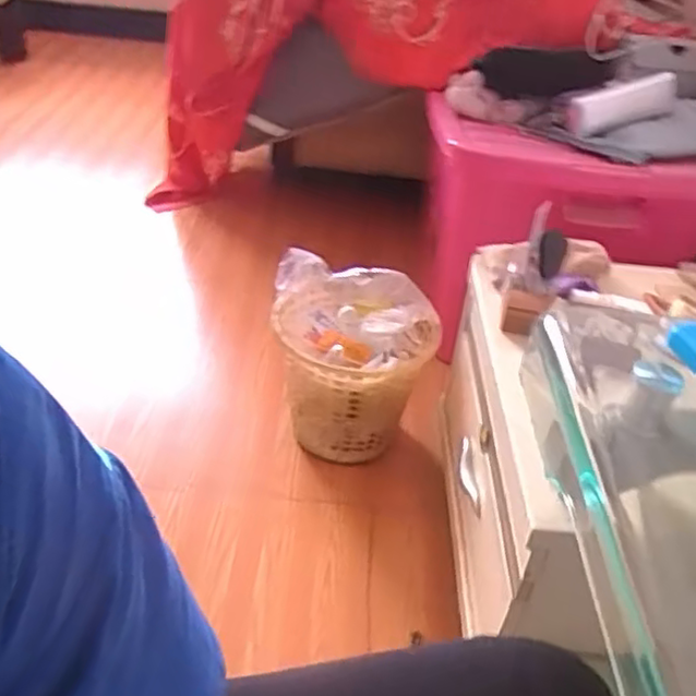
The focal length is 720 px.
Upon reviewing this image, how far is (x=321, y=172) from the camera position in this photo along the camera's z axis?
6.888 ft

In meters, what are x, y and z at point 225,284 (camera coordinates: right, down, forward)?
(-0.293, -0.153, 1.721)

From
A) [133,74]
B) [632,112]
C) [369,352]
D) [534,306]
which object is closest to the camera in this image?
[534,306]

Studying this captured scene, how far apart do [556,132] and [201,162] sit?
92.0 cm

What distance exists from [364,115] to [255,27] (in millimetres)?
338

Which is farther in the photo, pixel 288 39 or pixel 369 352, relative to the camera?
pixel 288 39

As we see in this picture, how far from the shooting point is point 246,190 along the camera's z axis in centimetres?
192.3

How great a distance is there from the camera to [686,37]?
1290 millimetres

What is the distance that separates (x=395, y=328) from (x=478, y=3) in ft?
2.301

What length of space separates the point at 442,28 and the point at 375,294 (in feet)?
1.977

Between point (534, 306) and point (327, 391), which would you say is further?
point (327, 391)

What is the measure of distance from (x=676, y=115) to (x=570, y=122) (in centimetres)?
19.9

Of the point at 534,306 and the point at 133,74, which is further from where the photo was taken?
the point at 133,74

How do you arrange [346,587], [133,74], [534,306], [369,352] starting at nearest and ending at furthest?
[534,306] → [346,587] → [369,352] → [133,74]

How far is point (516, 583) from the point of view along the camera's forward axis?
0.722 meters

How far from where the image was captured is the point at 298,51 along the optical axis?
1545 mm

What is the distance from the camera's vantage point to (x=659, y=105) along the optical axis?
1223 millimetres

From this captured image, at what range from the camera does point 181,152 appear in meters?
1.836

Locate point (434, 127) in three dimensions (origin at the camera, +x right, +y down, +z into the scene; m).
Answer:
(0.149, -0.379, 1.235)

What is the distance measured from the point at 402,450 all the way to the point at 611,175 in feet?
1.912

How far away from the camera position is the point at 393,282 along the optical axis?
113.9 cm

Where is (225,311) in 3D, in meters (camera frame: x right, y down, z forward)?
(-0.285, -0.085, 1.671)

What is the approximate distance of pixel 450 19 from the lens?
4.583 ft
